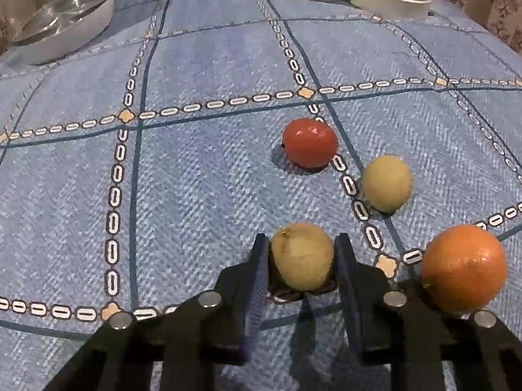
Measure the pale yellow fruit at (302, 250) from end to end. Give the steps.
Real size ≈ 2.8 cm
Opposite edges: (302, 222), (302, 291)
Size in pixels = 291 − 222 = 69 px
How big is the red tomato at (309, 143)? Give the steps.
Real size ≈ 2.9 cm
Opposite edges: (282, 143), (337, 143)
Size in pixels = 337 − 282 = 55 px
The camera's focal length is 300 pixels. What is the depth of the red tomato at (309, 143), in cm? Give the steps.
Distance = focal length × real size ÷ size in pixels = 300 × 2.9 ÷ 55 = 15.8 cm
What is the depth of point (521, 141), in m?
0.198
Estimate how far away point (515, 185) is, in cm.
16.6
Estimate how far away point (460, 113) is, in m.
0.211
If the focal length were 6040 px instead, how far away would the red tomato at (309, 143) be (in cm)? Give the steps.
Distance = focal length × real size ÷ size in pixels = 6040 × 2.9 ÷ 55 = 318.5 cm
